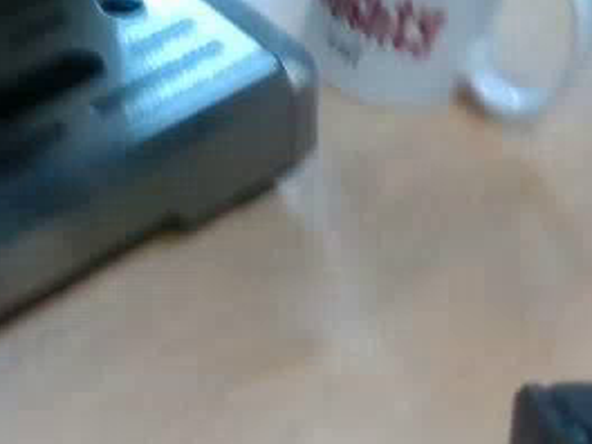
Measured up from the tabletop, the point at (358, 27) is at 34 millimeters.
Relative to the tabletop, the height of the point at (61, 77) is 55 millimeters.
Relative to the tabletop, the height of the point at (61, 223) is 45 millimeters.
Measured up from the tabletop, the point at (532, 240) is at 0 millimeters.
